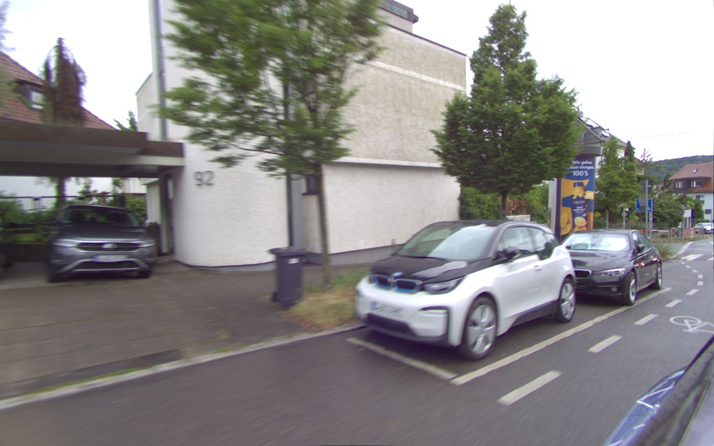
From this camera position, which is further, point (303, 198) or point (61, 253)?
point (303, 198)

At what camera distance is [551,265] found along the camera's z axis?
5372 millimetres

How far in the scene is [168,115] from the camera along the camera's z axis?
5.23 meters

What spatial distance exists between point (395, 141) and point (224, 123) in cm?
780

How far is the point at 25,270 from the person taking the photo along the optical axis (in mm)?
8516

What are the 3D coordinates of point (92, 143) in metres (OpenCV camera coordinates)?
(-5.05, -1.41, 7.18)

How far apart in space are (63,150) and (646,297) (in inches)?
489

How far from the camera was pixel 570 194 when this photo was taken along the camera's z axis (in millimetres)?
12238

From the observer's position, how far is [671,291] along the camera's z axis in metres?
8.31

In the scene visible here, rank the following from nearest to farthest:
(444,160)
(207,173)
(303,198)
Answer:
(207,173), (444,160), (303,198)

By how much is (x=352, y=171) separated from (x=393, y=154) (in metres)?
1.63

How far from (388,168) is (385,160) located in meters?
0.46

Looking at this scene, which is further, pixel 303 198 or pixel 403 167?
pixel 403 167

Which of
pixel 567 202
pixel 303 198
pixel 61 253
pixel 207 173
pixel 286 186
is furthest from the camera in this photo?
pixel 567 202

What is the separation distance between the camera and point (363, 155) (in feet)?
36.1

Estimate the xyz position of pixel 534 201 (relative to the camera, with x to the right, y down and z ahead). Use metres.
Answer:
(9.00, -0.83, 18.25)

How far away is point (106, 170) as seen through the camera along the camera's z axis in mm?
10820

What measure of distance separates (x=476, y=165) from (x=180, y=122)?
25.3 feet

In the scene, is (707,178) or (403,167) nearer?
(403,167)

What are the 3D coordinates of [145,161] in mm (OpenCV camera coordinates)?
(-4811, -1278, 8601)

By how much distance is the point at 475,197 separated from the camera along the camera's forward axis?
14.6 meters

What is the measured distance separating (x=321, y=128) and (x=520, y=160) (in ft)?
20.4

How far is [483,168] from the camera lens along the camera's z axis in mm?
9479
